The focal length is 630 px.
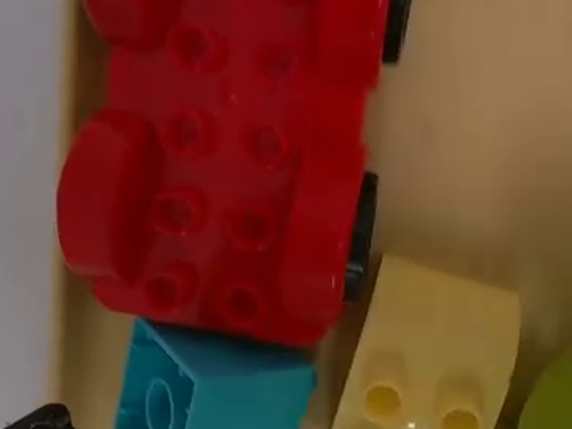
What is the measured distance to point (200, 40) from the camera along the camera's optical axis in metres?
0.123

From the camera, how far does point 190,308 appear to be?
0.428 feet

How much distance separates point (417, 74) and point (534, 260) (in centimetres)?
5.0

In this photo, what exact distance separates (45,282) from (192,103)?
69 millimetres

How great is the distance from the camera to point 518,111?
133 mm

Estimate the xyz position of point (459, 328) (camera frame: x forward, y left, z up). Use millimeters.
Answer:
(126, -36, -24)

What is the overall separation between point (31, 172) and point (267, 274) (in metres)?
0.071

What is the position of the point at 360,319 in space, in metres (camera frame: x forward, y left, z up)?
(0.147, -0.018, -0.025)

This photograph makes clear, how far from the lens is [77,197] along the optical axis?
12.5 centimetres

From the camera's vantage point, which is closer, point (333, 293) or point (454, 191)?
point (333, 293)

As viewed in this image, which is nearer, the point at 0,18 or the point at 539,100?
the point at 539,100

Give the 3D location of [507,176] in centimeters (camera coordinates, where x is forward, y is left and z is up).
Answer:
(13.6, -5.0, 0.8)

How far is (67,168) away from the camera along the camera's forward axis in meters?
0.126

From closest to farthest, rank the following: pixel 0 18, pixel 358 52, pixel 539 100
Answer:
pixel 358 52 → pixel 539 100 → pixel 0 18

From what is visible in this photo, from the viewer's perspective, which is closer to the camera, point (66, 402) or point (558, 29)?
point (558, 29)

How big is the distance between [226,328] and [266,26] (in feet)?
0.200

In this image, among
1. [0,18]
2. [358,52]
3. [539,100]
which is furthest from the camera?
[0,18]

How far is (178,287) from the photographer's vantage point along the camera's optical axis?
0.128 meters

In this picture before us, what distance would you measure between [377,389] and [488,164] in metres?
0.055

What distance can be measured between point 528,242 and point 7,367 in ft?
0.444

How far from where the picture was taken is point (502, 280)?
5.52 inches

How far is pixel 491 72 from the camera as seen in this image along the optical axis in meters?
0.133

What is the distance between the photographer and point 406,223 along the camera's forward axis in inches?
5.60
